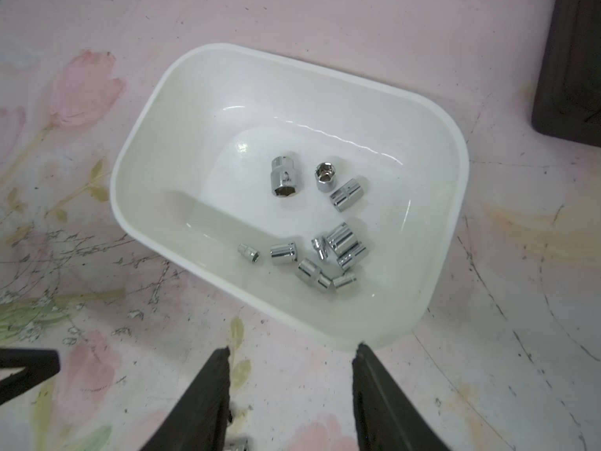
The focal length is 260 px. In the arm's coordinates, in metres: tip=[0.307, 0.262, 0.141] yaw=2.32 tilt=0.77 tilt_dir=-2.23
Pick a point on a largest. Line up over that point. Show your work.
Largest: at (283, 176)
Where the gripper would land: (306, 337)
Offset right in the image ~ -0.026 m
Offset up in the image ~ 0.122 m
Image right, in the arm's axes = (cos(yaw), sin(yaw)) = (cos(2.32), sin(2.32)) = (-0.681, 0.732)
Image up, in the arm's axes = (-sin(yaw), cos(yaw)) = (-0.732, -0.681)
Move = offset right * image right + offset up * image up = -0.026 * (-0.681, 0.732) + 0.122 * (-0.732, -0.681) = (-0.072, -0.102) m
Goal = tip + move = (0.307, 0.262) + (-0.072, -0.102) = (0.235, 0.160) m
Distance to move = sqrt((-0.072)**2 + (-0.102)**2) = 0.125 m
Lined up before the move (within 0.02 m)? 0.125 >= 0.02, so no
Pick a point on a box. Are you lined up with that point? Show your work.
Box: at (245, 192)
Where the gripper would land: (306, 337)
Offset right in the image ~ -0.064 m
Offset up in the image ~ 0.113 m
Image right, in the arm's axes = (cos(yaw), sin(yaw)) = (cos(2.32), sin(2.32)) = (-0.681, 0.732)
Image up, in the arm's axes = (-sin(yaw), cos(yaw)) = (-0.732, -0.681)
Move = offset right * image right + offset up * image up = -0.064 * (-0.681, 0.732) + 0.113 * (-0.732, -0.681) = (-0.039, -0.124) m
Goal = tip + move = (0.307, 0.262) + (-0.039, -0.124) = (0.268, 0.138) m
Distance to move = sqrt((-0.039)**2 + (-0.124)**2) = 0.130 m
Lined up (within 0.02 m)? 0.130 >= 0.02, so no
